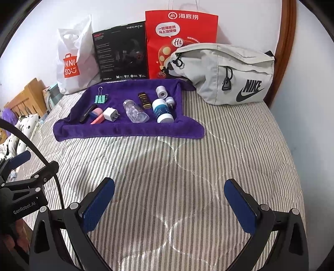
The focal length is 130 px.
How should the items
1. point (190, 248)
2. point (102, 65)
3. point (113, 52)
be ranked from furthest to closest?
point (102, 65) > point (113, 52) > point (190, 248)

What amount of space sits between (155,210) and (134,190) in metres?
0.052

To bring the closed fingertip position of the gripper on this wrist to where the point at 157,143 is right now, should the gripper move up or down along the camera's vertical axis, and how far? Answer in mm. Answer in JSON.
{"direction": "up", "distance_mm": 33}

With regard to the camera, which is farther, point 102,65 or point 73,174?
point 102,65

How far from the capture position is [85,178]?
0.712 feet

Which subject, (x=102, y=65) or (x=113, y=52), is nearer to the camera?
(x=113, y=52)

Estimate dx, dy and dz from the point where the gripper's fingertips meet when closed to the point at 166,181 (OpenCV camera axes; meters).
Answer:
(-0.006, 0.034, 0.092)

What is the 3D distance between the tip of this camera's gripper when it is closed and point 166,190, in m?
0.095

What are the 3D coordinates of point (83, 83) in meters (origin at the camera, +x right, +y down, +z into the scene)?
(-0.359, -0.245, 0.407)

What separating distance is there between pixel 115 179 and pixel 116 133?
0.105 m

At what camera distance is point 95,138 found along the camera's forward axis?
282 mm

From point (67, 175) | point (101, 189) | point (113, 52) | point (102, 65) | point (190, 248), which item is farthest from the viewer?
point (102, 65)

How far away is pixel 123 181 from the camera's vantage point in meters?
0.220

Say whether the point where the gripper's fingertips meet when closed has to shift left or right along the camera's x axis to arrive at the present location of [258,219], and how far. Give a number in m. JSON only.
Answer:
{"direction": "right", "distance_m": 0.053}

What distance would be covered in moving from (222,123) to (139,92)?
272mm

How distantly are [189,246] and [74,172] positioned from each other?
271 millimetres

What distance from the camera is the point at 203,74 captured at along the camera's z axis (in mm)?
309

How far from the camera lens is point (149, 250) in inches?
5.75

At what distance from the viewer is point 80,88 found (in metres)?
0.419

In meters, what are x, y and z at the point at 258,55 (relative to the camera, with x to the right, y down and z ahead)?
(0.298, -0.291, 0.281)

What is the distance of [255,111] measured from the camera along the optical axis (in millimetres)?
352

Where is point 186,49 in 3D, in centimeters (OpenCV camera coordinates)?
(4.4, -24.7, 27.6)

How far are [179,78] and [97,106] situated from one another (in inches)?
11.78

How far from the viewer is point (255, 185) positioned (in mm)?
208

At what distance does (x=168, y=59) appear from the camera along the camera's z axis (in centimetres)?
36.4

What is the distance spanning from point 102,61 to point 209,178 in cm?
53.8

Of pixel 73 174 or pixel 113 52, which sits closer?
pixel 73 174
